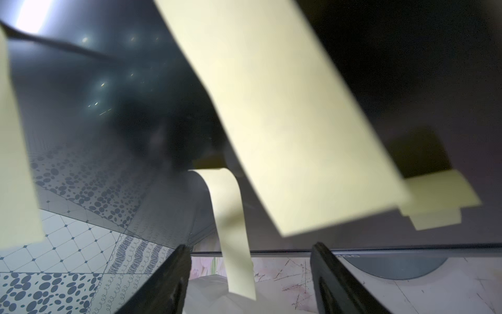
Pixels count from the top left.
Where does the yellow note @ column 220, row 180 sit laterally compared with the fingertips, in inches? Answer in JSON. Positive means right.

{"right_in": -0.6}

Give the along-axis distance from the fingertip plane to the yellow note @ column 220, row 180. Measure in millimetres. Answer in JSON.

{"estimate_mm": 17}

